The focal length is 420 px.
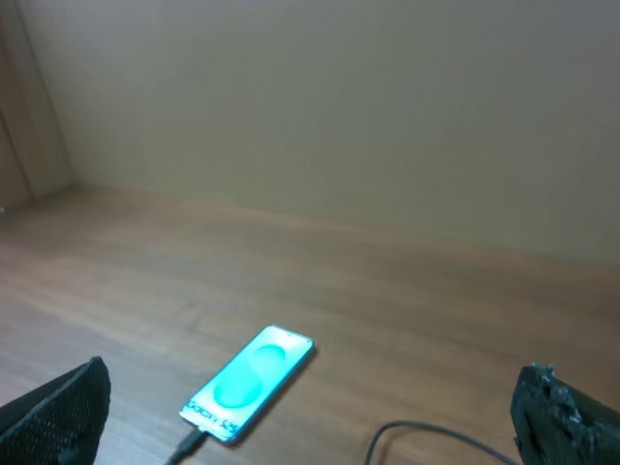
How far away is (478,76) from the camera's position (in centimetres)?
54.3

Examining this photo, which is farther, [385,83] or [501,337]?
[385,83]

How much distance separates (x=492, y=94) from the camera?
54.6 centimetres

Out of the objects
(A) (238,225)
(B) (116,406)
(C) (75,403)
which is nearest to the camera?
(C) (75,403)

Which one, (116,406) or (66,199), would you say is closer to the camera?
(116,406)

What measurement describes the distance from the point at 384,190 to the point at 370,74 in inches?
7.16

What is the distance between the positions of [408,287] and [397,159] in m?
0.204

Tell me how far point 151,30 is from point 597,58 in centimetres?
68.5

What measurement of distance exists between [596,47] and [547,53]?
0.050 metres

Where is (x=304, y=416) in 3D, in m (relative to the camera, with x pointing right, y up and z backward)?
(-0.005, -0.174, -0.396)

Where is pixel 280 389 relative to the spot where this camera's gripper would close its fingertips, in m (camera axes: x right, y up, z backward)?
(-0.030, -0.126, -0.333)

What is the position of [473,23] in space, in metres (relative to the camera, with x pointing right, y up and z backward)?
(0.205, 0.261, -0.518)

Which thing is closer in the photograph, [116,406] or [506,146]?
[116,406]

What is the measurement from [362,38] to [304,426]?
0.501 m

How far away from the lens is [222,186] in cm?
83.8

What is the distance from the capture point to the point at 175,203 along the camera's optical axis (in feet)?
2.910

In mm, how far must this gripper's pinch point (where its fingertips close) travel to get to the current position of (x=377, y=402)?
343

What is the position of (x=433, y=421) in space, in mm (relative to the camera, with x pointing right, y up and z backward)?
(113, -174, -382)

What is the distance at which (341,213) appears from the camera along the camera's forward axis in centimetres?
74.1

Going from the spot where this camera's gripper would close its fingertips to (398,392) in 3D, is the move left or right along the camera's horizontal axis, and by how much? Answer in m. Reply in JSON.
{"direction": "right", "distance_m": 0.088}

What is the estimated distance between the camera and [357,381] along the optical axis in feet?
1.411

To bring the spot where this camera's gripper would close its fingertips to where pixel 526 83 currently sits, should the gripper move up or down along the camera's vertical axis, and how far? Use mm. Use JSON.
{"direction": "up", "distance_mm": 223}

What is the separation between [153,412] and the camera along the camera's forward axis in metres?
0.413

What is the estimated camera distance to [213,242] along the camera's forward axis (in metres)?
0.721

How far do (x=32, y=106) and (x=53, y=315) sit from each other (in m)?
0.613

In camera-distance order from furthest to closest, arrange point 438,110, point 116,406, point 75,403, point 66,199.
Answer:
point 66,199 → point 438,110 → point 116,406 → point 75,403

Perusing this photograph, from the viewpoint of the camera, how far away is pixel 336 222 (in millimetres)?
755
